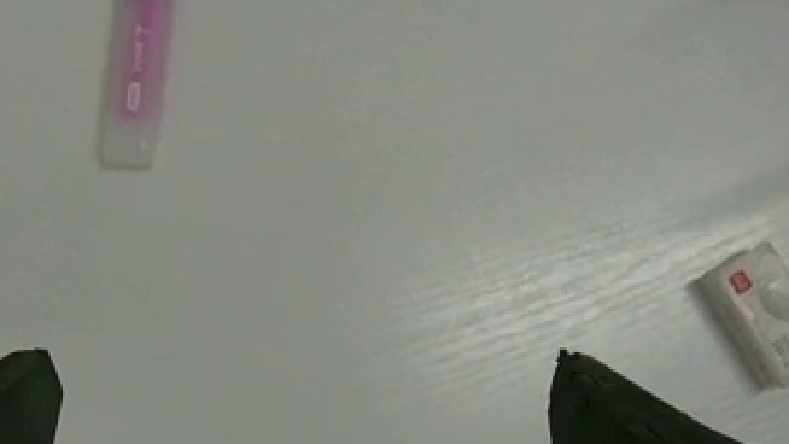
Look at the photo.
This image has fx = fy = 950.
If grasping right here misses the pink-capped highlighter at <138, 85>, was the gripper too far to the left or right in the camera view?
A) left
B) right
B)
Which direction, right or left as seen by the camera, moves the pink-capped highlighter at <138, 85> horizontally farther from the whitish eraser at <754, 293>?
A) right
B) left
B)
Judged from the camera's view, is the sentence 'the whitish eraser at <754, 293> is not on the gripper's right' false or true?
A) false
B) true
A)
